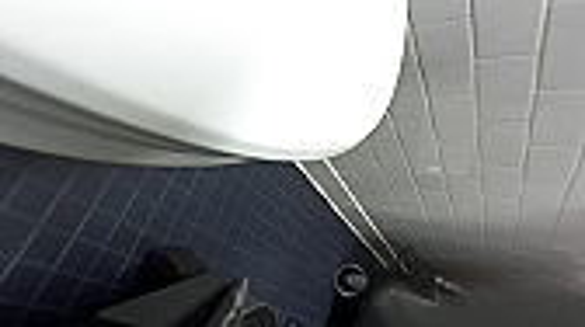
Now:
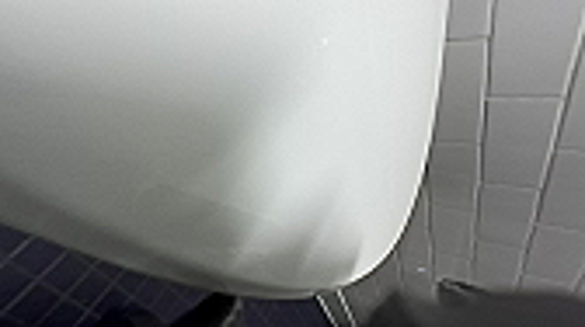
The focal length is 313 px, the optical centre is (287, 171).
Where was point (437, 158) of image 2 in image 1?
[424, 47]
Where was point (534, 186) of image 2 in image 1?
[531, 50]
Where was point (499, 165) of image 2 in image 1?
[493, 36]
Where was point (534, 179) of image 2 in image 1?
[530, 42]
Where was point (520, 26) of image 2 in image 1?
out of view
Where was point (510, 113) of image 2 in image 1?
out of view
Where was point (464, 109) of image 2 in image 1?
out of view
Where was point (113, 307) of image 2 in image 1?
[151, 252]
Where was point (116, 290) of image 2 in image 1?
[150, 237]
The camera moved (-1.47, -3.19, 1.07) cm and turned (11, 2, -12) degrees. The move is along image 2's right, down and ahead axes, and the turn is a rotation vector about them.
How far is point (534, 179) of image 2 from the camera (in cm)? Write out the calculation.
Match in image 1: (530, 42)
Lens distortion: small
Without the rotation = (530, 42) rotated by (-11, -2, 12) degrees = (517, 157)
Disparity in y = 157 − 179 = -22 px
Pixels from centre = 157 − 171 = -14 px
Depth = (focal length × move down − pixels from centre × move ahead) / disparity = (313 × (-3.19) − (-14) × 1.07) / (-22) = (-998.47 − (-14.98)) / (-22) = -983.49 / (-22) = 44.7 cm
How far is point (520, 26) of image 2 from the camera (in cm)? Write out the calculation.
Match in image 1: out of view, so can't triangulate
Depth ≈ 33.4 cm
